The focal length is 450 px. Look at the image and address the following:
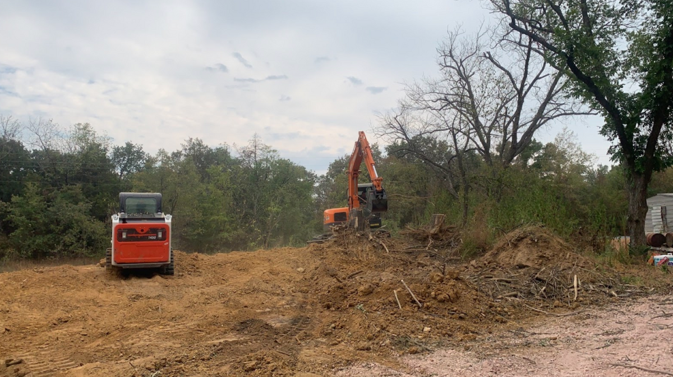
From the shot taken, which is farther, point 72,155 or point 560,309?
point 72,155

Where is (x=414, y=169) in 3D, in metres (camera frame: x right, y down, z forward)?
(5.07, -1.20, 29.44)

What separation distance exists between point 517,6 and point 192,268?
11948 millimetres

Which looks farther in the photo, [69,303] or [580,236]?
[580,236]

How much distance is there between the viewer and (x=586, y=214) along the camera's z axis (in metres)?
12.6

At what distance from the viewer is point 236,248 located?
3484 cm

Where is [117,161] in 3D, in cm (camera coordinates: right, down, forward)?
(-1799, -221, 3734)

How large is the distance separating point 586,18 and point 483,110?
22.4 ft

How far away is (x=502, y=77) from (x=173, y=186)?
2277 cm

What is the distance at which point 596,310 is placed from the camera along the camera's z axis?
677 centimetres

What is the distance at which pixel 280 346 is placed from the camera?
5688 mm

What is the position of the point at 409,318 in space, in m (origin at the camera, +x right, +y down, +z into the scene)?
(1.02, 1.80, 6.32)

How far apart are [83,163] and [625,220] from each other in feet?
98.1

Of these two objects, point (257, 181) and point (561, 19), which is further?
point (257, 181)

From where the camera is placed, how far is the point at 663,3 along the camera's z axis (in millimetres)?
10875

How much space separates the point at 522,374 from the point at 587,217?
9527 millimetres

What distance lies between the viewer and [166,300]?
29.3 ft

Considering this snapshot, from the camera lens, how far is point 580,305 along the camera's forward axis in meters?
7.09

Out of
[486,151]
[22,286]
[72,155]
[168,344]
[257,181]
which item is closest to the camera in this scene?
[168,344]

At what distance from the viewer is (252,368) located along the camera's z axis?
4797 mm

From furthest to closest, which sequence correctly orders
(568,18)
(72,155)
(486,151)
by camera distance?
(72,155), (486,151), (568,18)

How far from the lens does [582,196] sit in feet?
94.1

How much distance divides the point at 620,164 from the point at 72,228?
2790 centimetres
